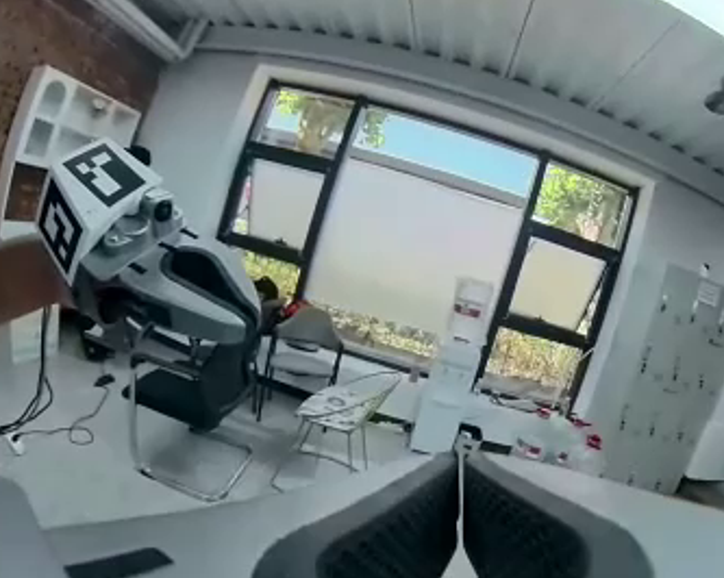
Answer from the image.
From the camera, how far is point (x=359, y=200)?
10.1 feet
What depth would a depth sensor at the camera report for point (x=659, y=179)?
6.7 feet
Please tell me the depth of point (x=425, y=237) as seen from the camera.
9.6 feet
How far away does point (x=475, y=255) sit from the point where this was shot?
9.3 feet
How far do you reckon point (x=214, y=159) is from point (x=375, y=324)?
7.1 feet
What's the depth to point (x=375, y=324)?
10.2 feet
